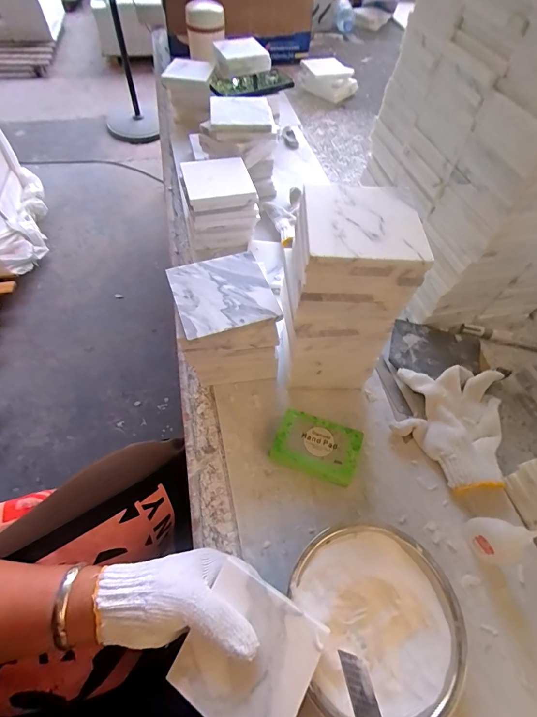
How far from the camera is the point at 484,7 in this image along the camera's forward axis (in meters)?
0.353

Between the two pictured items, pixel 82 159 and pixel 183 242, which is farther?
pixel 82 159

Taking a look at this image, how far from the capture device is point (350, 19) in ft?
4.076

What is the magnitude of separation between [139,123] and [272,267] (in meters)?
2.434

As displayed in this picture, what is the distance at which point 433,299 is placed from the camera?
49.4 centimetres

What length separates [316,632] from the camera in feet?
0.909

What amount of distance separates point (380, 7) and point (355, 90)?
0.663m

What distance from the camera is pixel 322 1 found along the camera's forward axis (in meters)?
1.201

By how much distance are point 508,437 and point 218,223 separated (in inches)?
20.29

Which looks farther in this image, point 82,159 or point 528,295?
point 82,159

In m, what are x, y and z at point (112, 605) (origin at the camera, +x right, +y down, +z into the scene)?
(-0.125, 0.198, 0.284)

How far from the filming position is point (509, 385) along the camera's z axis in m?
0.502

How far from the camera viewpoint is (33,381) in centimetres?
141.0

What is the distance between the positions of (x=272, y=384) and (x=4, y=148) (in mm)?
2027

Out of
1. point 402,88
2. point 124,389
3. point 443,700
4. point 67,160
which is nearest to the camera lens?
point 443,700

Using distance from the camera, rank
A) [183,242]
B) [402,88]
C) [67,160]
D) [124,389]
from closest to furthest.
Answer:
1. [402,88]
2. [183,242]
3. [124,389]
4. [67,160]

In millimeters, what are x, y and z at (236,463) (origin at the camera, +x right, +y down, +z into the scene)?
(-37, 122, 411)

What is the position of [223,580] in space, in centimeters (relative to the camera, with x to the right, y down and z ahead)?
(-3.9, 19.3, 30.8)

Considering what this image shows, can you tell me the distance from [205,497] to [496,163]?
0.478 meters

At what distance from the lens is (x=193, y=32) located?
0.887m

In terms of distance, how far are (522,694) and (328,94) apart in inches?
46.87

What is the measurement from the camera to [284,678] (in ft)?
0.888
